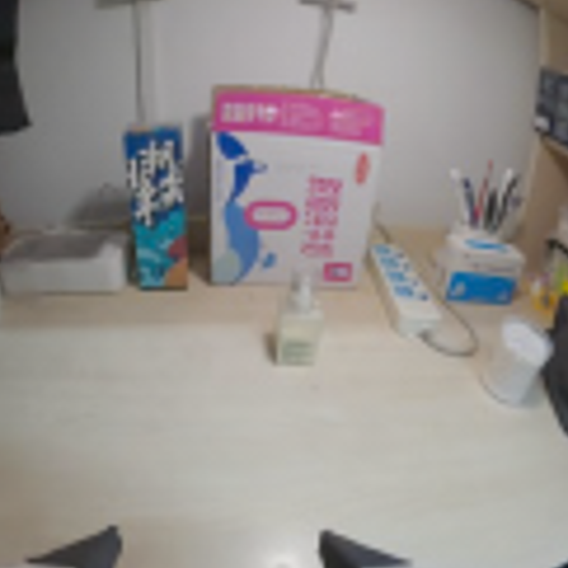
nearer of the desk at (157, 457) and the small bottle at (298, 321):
The desk.
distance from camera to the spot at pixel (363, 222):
22 in.
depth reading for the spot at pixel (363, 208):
22 in.
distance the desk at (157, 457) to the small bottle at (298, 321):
8 in.
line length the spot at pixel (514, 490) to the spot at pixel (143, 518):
15 in.
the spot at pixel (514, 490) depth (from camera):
13 in.
